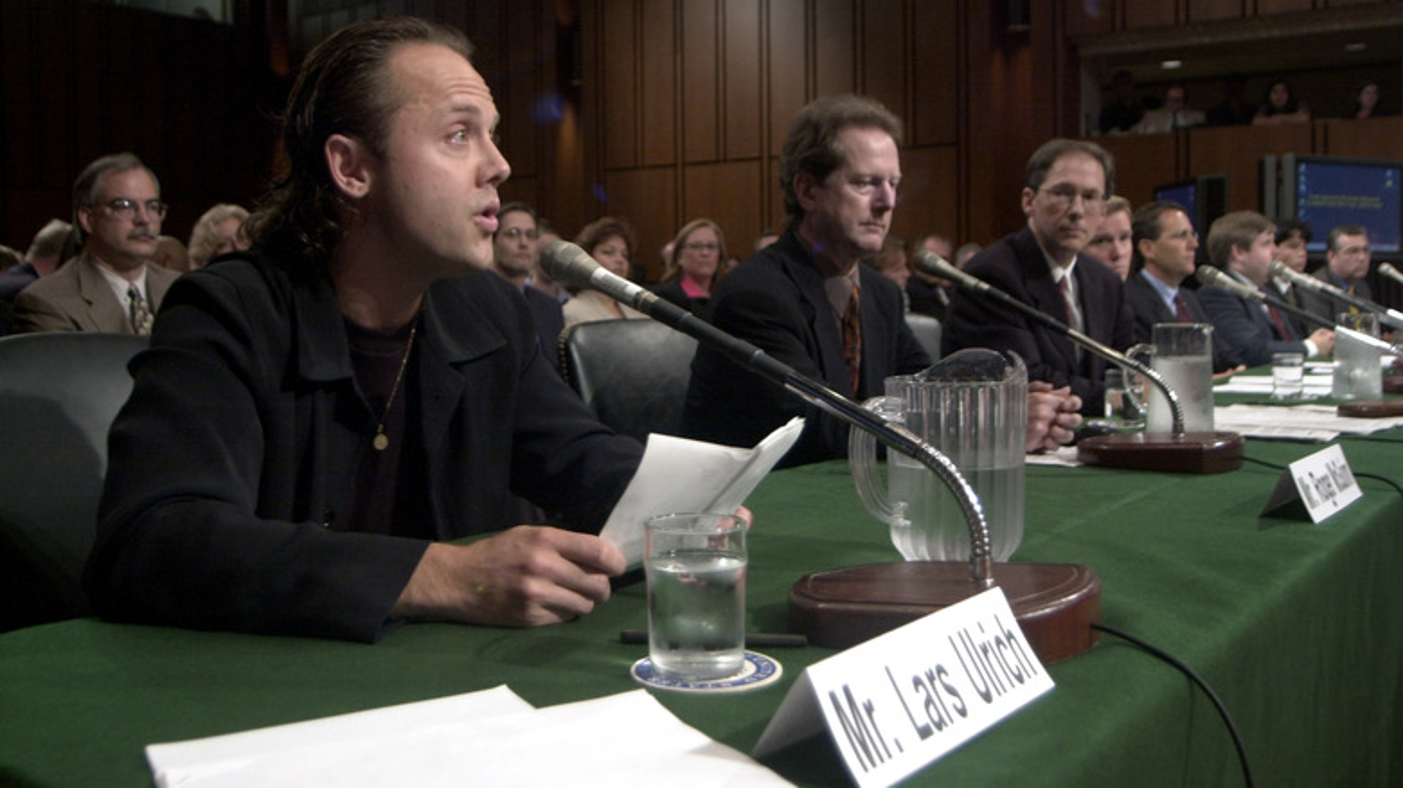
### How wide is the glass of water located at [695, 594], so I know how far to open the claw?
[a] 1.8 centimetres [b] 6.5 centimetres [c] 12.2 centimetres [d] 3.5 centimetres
[b] 6.5 centimetres

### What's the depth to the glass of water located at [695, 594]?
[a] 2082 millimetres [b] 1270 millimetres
[b] 1270 millimetres

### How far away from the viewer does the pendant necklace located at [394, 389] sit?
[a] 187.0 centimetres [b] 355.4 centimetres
[a] 187.0 centimetres

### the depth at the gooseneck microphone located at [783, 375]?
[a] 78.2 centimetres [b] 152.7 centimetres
[b] 152.7 centimetres

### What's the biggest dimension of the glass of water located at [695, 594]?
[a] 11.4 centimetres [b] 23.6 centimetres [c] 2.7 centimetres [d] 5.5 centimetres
[a] 11.4 centimetres

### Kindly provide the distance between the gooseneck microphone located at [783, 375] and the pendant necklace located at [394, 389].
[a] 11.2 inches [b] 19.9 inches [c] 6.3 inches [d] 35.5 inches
[b] 19.9 inches

